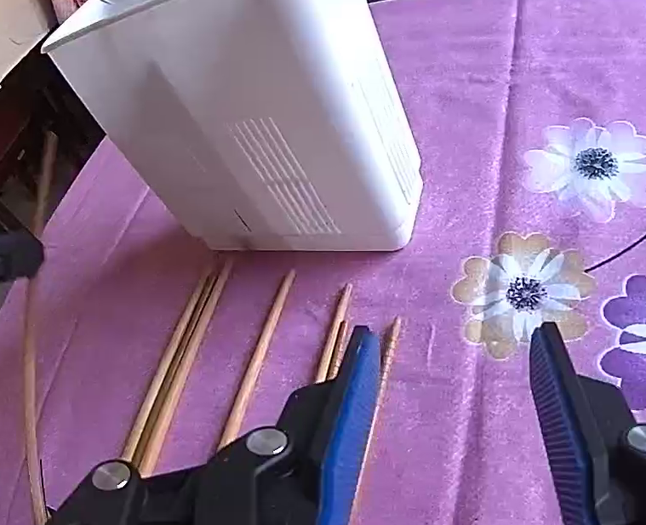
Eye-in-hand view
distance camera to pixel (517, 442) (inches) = 7
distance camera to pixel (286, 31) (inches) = 6
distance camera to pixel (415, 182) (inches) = 10
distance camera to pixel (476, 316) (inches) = 9
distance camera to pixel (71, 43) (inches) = 8
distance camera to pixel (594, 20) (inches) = 12
